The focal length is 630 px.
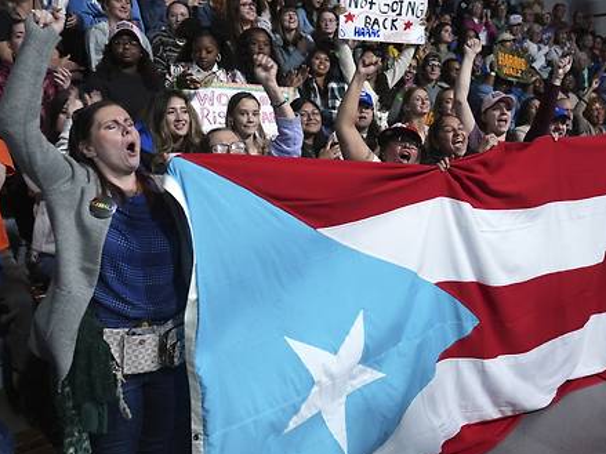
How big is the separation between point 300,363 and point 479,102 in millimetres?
5158

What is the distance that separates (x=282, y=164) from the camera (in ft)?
6.94

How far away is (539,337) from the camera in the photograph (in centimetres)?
293

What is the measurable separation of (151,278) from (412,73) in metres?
4.76

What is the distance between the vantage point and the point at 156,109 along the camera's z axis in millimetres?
2988

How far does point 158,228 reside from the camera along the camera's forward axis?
1994mm

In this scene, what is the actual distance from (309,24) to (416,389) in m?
4.94

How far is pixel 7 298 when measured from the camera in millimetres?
2634

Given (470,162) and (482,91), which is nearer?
(470,162)

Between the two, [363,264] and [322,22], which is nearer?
[363,264]

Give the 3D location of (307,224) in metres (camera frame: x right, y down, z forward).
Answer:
(0.02, -0.01, 2.17)

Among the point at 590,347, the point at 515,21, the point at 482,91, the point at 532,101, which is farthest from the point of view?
the point at 515,21

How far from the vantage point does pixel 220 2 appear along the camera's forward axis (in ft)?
18.2

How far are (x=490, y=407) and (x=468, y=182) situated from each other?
1.03m

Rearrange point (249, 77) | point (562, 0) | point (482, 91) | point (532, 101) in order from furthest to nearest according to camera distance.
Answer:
point (562, 0), point (482, 91), point (532, 101), point (249, 77)

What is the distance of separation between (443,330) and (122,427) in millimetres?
1281

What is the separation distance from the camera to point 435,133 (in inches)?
126

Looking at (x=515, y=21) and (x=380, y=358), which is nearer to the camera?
(x=380, y=358)

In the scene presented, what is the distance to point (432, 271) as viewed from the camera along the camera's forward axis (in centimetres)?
253

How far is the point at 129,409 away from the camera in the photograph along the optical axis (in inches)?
76.0

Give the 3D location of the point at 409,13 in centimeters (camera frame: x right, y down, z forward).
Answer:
(76, -152, 445)

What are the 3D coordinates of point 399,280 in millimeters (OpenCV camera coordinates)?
(371, 206, 2393)

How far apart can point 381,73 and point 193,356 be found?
406 cm
